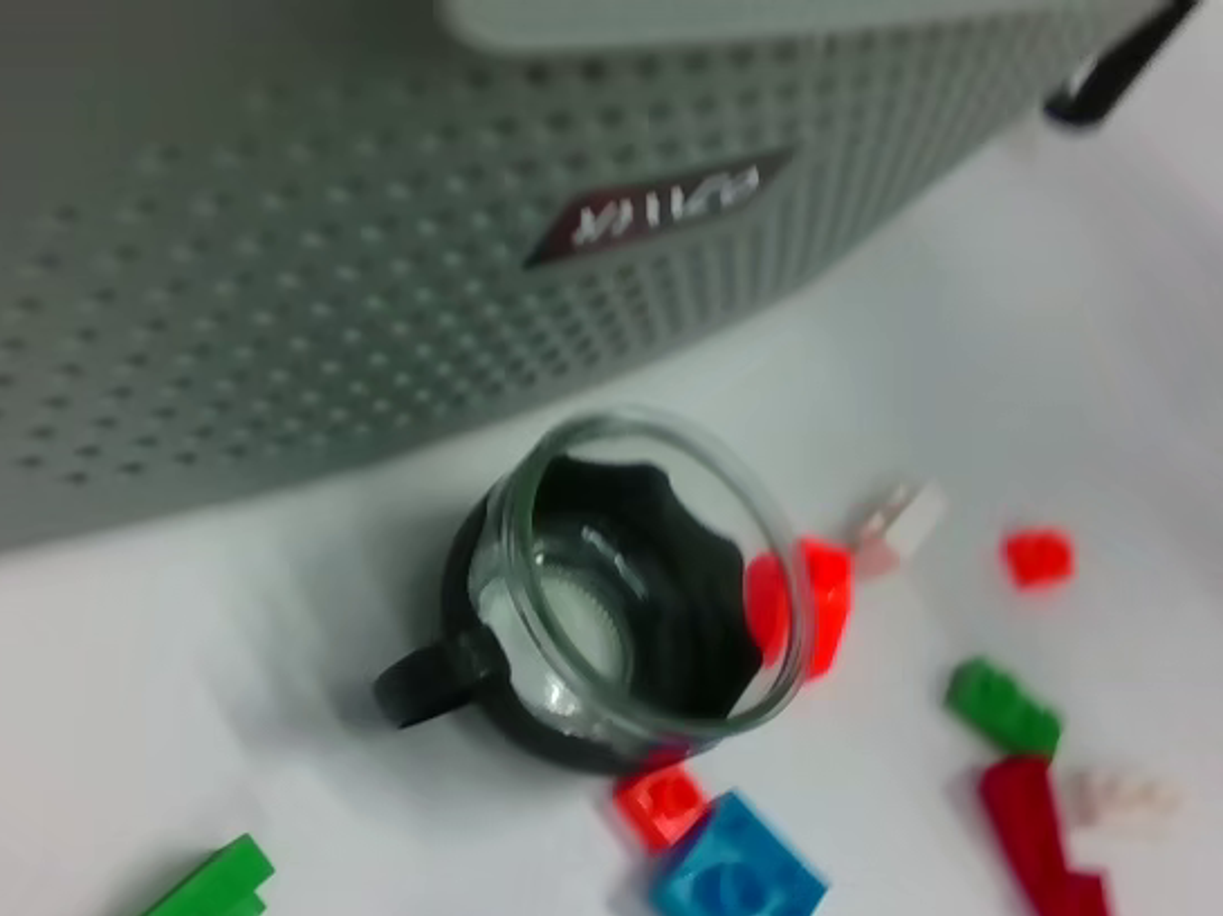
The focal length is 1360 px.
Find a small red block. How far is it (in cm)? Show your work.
Location: (663, 802)
Opposite edges: (630, 825), (692, 781)
Apparent size = sqrt((692 - 630)**2 + (825 - 781)**2) = 76 px
True size ~ 1.8 cm
Distance from the camera = focal length * true size / apparent size = 1360 * 1.8 / 76 = 32.2 cm
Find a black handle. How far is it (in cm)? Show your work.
Location: (438, 679)
Opposite edges: (380, 702), (501, 654)
Apparent size = sqrt((501 - 380)**2 + (702 - 654)**2) = 130 px
True size ~ 2.7 cm
Distance from the camera = focal length * true size / apparent size = 1360 * 2.7 / 130 = 28.2 cm
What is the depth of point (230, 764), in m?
0.28
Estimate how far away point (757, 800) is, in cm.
33.4
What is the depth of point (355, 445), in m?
0.29
